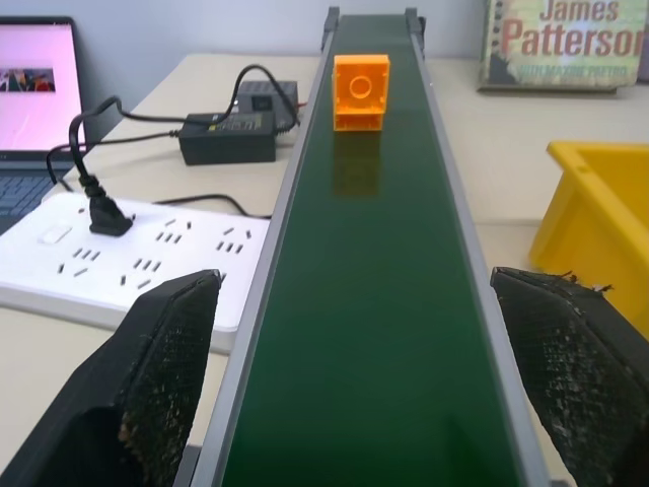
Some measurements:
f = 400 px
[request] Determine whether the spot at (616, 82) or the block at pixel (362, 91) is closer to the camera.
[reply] the block at pixel (362, 91)
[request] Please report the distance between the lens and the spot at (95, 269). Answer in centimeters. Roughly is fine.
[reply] about 24 centimeters
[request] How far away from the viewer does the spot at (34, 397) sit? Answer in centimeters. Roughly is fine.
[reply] about 20 centimeters
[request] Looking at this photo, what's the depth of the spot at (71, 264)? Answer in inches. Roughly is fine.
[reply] about 10 inches
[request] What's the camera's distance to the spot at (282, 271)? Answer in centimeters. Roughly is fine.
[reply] about 17 centimeters
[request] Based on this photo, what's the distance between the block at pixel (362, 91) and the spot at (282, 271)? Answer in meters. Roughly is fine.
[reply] about 0.13 meters
